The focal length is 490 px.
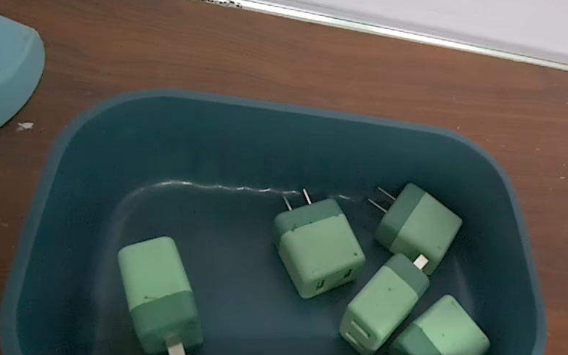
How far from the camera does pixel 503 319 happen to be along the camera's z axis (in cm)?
26.2

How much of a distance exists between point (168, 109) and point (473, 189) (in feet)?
0.620

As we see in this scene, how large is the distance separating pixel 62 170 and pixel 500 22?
41.1 centimetres

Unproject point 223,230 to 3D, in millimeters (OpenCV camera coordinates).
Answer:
(-32, 32, 323)

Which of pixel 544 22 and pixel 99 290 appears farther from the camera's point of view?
pixel 544 22

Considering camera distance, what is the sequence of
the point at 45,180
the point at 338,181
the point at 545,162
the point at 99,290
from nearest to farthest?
the point at 45,180, the point at 99,290, the point at 338,181, the point at 545,162

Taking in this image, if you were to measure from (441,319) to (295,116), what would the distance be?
0.141m

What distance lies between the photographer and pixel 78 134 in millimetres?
278

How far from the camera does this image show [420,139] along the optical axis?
309 millimetres

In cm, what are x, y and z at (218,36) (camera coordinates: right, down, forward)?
(-4.4, -10.3, 42.8)

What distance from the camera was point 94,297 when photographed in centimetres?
29.4

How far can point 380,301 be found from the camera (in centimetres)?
25.8

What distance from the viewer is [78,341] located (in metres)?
0.274

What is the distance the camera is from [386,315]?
0.837 ft

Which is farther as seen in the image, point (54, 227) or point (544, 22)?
point (544, 22)

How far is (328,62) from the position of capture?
427mm

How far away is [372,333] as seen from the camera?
254 mm

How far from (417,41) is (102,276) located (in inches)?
12.64

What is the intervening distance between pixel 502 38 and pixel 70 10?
0.382 meters

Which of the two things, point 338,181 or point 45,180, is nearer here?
point 45,180

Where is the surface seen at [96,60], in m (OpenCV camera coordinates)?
(-0.120, -0.074, 0.398)

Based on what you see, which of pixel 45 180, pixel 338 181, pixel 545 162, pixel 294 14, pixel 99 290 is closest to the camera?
pixel 45 180

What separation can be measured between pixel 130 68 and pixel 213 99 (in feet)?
0.399
